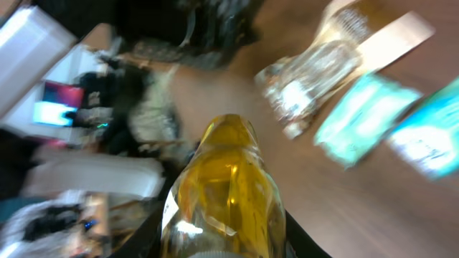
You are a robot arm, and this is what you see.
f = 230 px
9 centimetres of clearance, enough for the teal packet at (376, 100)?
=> yep
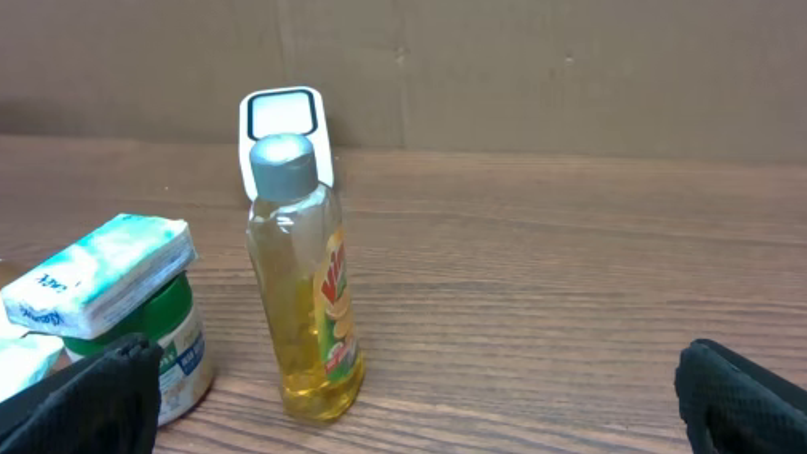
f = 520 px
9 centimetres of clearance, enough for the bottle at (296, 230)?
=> yep
